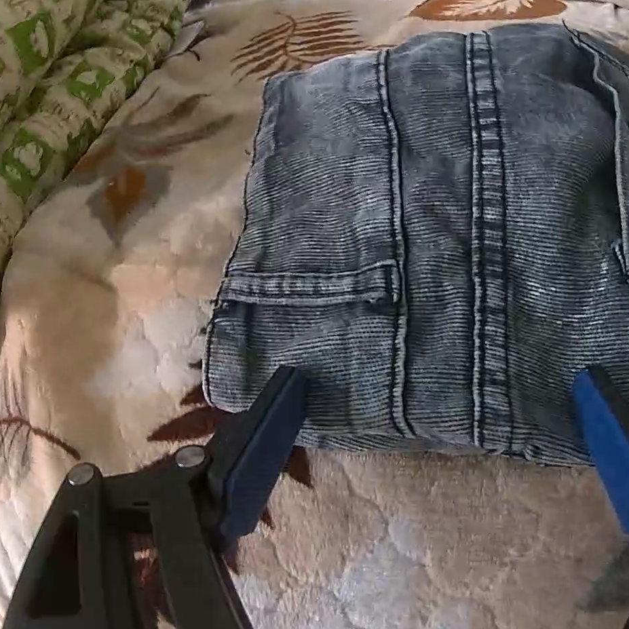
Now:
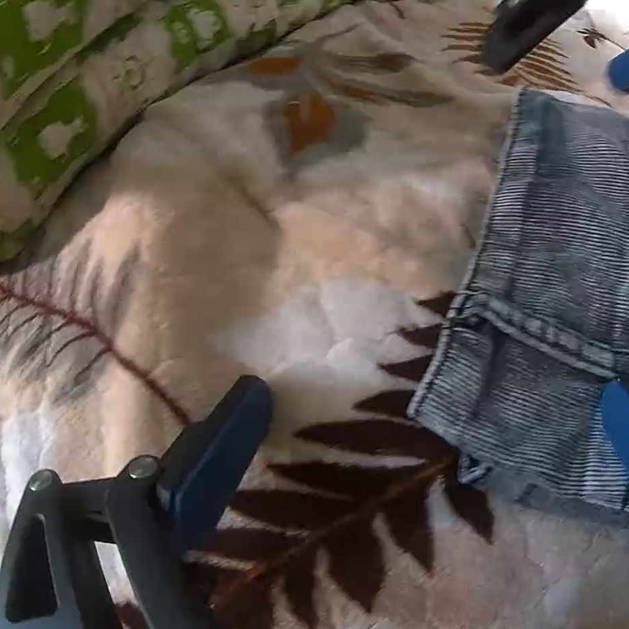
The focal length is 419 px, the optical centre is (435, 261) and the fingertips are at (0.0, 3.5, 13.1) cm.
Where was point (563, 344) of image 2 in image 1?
[299, 290]
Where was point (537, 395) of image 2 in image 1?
[294, 350]
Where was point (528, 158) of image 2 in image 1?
[269, 137]
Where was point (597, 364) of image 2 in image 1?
[337, 293]
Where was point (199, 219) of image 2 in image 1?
[60, 308]
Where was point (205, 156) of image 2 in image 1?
[51, 260]
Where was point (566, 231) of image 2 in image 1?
[302, 184]
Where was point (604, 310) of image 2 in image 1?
[348, 241]
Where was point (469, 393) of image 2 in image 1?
[235, 375]
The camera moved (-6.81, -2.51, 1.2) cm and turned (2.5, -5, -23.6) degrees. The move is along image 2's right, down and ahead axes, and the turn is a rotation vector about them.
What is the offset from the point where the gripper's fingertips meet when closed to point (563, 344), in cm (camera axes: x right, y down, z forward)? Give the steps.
Match in image 1: (299, 290)
Lens distortion: small
Corrected for the turn = (299, 290) rotated by (-2.5, 5, 23.6) degrees = (333, 259)
Shift in x = 333 - 563 = -230 px
Pixels from centre = 333 - 435 = -102 px
Depth = (focal length * move right - pixels from centre * move ahead) / shift = (419 * (-6.81) - (-102) * 1.2) / (-230) = (-2853.39 - (-122.4)) / (-230) = -2730.99 / (-230) = 11.9 cm
Right of the camera: about 3.8 cm
Down from the camera: about 2.5 cm
From the fingertips = (right, down, depth) - fingertips = (3.8, 2.5, 11.9) - (0.0, 3.5, 13.1) = (3.8, -1.0, -1.2) cm
Is that point where the fingertips would close? maybe
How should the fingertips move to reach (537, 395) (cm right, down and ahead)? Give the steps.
Match in image 1: (294, 350)
Lens distortion: small
Corrected for the turn = (294, 350) rotated by (-2.5, 5, 23.6) degrees = (305, 310)
Shift in x = 305 - 537 = -232 px
Pixels from centre = 305 - 435 = -130 px
Depth = (focal length * move right - pixels from centre * move ahead) / shift = (419 * (-6.81) - (-130) * 1.2) / (-232) = (-2853.39 - (-156)) / (-232) = -2697.39 / (-232) = 11.6 cm
Right of the camera: about 3.0 cm
Down from the camera: about 4.0 cm
From the fingertips = (right, down, depth) - fingertips = (3.0, 4.0, 11.6) - (0.0, 3.5, 13.1) = (3.0, 0.5, -1.5) cm
Is that point where the fingertips would close? maybe
